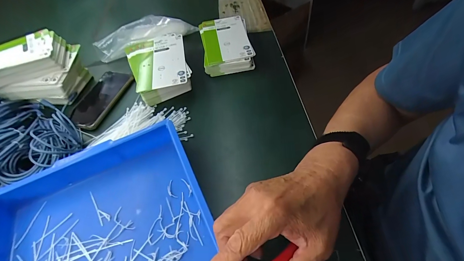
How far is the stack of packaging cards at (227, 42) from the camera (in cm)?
57.3
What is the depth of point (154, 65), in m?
0.52
